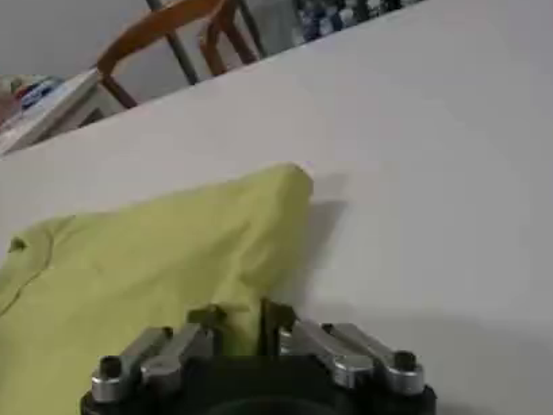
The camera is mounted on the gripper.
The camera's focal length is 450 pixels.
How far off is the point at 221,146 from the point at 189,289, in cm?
18.6 cm

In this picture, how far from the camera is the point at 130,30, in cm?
165.4 cm

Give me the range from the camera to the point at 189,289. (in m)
0.259 m

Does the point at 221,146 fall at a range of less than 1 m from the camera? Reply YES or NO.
YES

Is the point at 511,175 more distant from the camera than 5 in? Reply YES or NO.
YES

